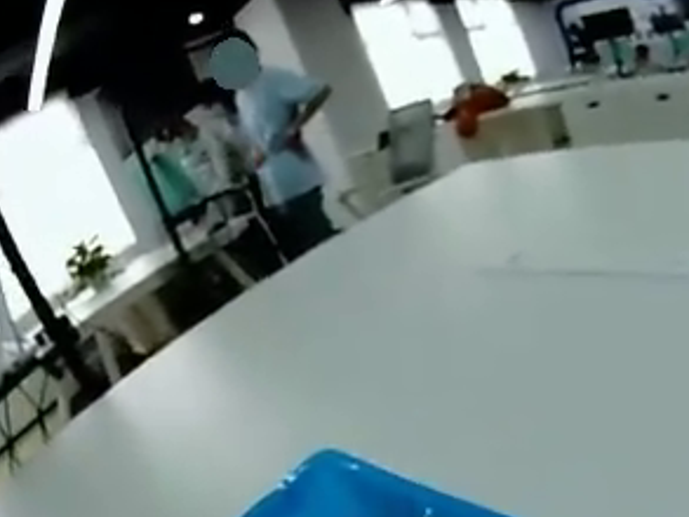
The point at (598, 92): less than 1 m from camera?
no

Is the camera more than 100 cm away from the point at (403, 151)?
yes

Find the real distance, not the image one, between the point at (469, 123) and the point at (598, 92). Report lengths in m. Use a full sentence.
The segment joining the point at (469, 123) and the point at (598, 92) has a length of 0.842 m.

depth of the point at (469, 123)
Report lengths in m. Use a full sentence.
Seen from the camera, the point at (469, 123) lies at a depth of 2.884 m.

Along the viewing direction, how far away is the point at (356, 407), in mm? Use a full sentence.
The range from the camera to the point at (356, 407) is 339 mm.

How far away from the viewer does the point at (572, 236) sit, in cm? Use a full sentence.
Relative to the camera, the point at (572, 236) sits at a depth of 48.4 cm.

